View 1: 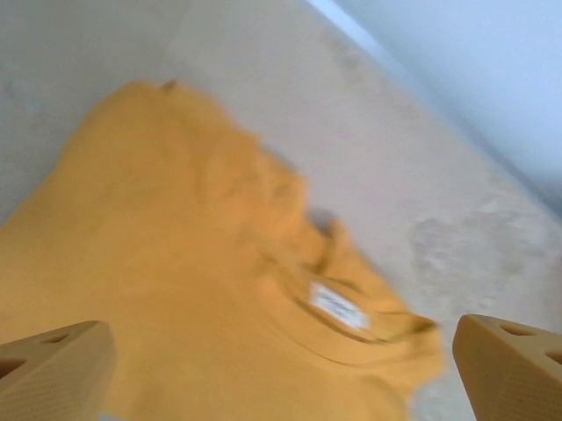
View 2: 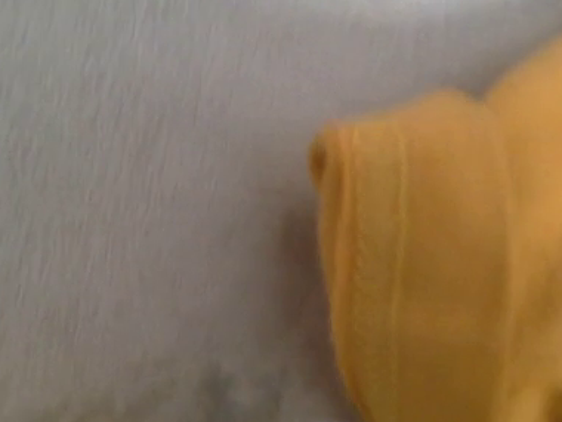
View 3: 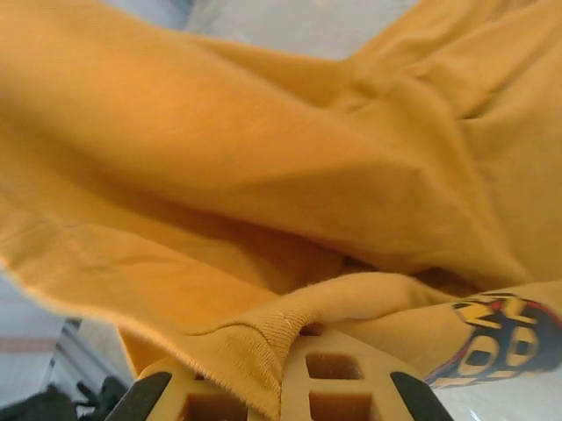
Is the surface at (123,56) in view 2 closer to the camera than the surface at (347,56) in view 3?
yep

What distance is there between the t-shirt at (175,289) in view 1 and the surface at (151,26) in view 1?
approx. 17.4 cm

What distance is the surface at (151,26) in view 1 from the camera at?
approx. 22.5 cm

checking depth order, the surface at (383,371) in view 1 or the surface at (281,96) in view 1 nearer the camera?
the surface at (383,371) in view 1

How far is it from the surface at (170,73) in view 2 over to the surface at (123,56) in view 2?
approx. 0.7 cm

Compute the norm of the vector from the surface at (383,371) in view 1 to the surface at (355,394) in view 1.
approx. 3.1 cm

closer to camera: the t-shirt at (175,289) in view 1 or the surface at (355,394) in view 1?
the t-shirt at (175,289) in view 1

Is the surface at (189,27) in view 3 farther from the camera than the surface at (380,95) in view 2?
yep

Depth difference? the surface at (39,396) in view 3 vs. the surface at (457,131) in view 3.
approx. 8.5 cm

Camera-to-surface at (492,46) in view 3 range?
approx. 28.3 cm

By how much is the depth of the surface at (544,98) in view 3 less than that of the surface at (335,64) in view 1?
6.6 cm

